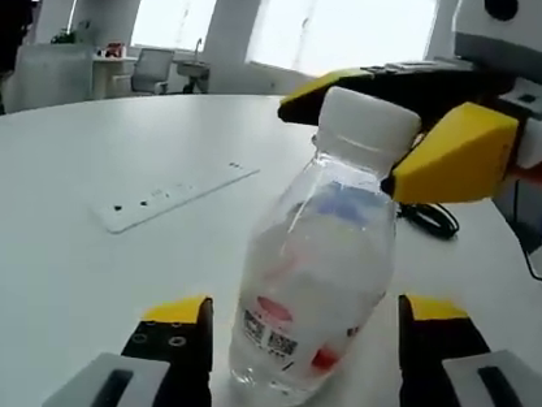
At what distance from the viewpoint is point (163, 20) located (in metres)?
3.04

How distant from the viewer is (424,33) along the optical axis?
68.82 inches

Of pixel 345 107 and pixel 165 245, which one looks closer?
pixel 345 107

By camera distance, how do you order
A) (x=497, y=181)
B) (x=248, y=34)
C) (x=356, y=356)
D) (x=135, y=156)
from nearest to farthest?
1. (x=497, y=181)
2. (x=356, y=356)
3. (x=135, y=156)
4. (x=248, y=34)

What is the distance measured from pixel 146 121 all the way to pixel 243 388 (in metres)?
0.60

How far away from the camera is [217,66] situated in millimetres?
2761

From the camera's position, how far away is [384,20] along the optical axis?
1.88 meters

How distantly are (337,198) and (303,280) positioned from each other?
27mm

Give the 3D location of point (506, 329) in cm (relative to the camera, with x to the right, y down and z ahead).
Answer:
(26.1, 15.7, 20.3)

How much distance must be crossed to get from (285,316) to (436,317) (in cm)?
5.5

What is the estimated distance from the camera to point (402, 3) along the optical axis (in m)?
1.73

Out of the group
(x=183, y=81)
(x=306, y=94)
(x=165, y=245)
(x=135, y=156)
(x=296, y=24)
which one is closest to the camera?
(x=306, y=94)

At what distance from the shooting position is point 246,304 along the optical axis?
10.1 cm

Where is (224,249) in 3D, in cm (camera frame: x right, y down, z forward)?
(-4.8, 4.6, 27.2)

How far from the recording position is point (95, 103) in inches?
25.63

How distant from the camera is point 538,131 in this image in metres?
0.06

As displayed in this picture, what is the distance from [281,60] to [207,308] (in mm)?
2770

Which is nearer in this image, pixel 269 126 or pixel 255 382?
pixel 255 382

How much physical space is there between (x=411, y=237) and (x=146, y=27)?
4458mm

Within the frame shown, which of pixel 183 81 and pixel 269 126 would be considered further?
pixel 183 81

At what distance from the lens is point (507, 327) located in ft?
0.68

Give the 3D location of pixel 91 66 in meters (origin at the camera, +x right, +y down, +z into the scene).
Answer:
(-0.941, -0.647, 1.043)

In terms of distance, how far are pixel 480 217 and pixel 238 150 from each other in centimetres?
57.5
